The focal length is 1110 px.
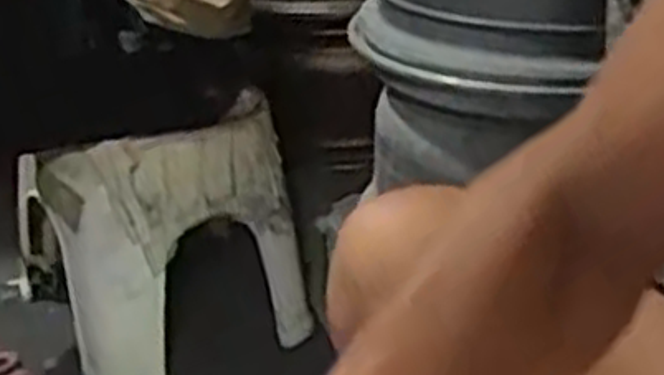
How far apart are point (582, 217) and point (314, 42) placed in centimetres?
132.8

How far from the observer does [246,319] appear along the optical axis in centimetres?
123.4

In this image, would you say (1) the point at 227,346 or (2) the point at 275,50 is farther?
(2) the point at 275,50

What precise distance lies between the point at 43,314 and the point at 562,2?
2.569 ft

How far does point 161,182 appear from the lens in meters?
1.14

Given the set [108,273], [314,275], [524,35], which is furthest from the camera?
[314,275]

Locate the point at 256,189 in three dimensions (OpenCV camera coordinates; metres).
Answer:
(-0.082, 0.002, 1.219)

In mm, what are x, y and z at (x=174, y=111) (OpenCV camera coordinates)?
(-228, -110, 1609)

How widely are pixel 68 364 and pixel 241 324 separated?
0.20 meters

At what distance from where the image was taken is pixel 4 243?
1.50 m

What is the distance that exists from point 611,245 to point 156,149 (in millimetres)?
808

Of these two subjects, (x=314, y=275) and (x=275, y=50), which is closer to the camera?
(x=314, y=275)

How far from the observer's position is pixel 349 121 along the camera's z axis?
1.77 metres

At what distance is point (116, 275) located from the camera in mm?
1157

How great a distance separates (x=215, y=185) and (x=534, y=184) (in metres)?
0.80

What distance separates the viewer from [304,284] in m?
1.27

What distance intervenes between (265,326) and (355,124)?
604mm

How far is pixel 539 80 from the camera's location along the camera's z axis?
32.55 inches

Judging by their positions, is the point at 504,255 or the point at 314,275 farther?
the point at 314,275

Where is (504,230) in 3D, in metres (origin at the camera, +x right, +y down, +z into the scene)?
(0.062, 0.016, 0.399)

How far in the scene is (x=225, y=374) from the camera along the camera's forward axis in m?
1.23

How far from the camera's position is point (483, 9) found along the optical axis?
2.818ft

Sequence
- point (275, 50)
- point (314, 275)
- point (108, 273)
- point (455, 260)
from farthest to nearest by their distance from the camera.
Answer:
point (275, 50) > point (314, 275) > point (108, 273) > point (455, 260)
